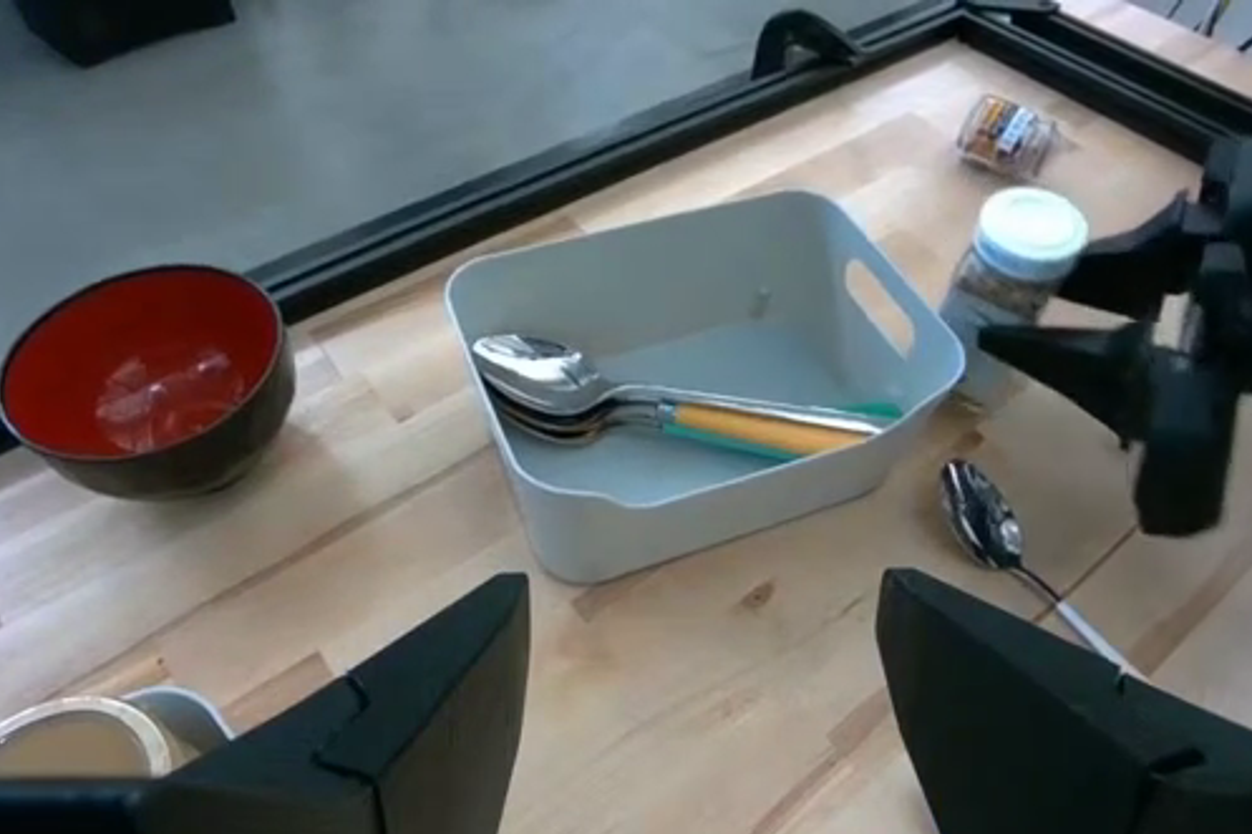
(1) If the robot turns its camera a little to the left, does the red bowl at (147, 381) move toward the middle of the view?
Solution: yes
(2) If a short strip of tape had to go all the way around its width, which is it less likely to reach around, the round white lid at (1031, 240) or the red bowl at (147, 381)?
Solution: the red bowl
(3) If a camera held a short fixed distance away must tile images to capture a whole object, which of the round white lid at (1031, 240) or the red bowl at (147, 381) would need more tiles?
Solution: the red bowl
